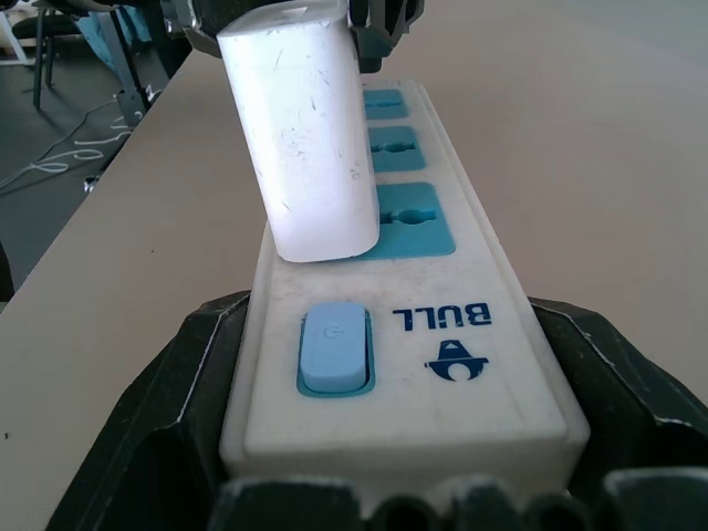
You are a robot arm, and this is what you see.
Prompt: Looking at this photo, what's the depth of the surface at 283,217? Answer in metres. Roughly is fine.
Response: 0.09 m.

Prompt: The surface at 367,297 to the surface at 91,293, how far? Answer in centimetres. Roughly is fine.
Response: 11 cm.

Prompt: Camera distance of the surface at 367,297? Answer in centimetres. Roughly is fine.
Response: 9 cm.

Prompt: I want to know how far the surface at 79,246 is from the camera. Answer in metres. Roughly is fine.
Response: 0.17 m.

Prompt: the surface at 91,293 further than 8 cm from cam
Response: Yes.

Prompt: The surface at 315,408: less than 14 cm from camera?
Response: Yes.

